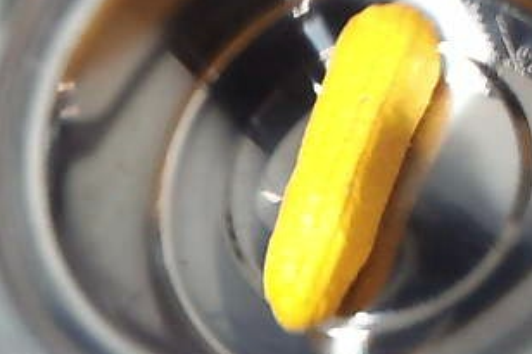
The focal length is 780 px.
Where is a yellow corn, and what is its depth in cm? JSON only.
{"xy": [353, 159], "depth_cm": 28.9}
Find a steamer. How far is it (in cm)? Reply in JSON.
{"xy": [11, 189], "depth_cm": 26.2}
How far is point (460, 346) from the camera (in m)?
0.198
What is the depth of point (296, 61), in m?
0.340
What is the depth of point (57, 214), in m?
0.266
